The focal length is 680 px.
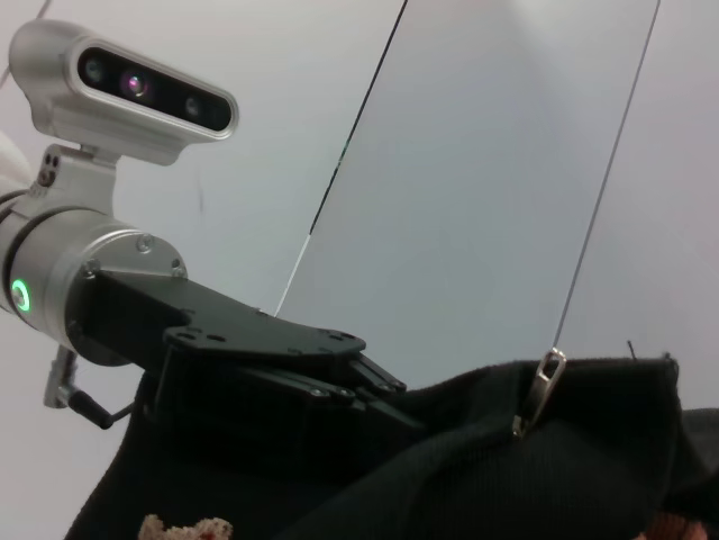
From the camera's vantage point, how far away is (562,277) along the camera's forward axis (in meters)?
0.665

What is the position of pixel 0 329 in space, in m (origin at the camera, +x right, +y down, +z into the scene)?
(-0.367, 0.058, 0.688)

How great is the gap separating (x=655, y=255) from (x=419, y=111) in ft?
1.301

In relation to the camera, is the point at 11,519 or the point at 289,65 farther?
the point at 289,65

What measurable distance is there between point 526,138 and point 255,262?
371mm

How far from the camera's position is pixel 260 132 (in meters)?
0.880

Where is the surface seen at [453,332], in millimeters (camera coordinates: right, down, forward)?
(90, 64, 710)

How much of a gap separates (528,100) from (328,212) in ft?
0.982

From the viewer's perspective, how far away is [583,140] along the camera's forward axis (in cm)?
72.1

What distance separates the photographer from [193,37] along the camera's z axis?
31.81 inches

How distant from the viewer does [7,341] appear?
2.271 ft

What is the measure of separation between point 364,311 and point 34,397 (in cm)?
36.3

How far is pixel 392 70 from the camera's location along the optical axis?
0.980m

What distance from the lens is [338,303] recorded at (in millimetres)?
834

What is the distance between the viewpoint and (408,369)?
723mm

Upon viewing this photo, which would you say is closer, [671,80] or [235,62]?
[671,80]

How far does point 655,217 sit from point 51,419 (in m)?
0.641

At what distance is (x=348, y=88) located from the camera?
975 mm

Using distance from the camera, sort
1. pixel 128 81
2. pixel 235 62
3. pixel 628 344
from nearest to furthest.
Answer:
pixel 128 81 < pixel 628 344 < pixel 235 62

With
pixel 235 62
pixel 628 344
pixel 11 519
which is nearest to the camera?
pixel 628 344

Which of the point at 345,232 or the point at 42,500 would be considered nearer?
the point at 42,500

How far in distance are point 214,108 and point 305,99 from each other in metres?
0.692

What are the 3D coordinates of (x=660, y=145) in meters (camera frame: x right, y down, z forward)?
(0.284, -0.122, 0.665)
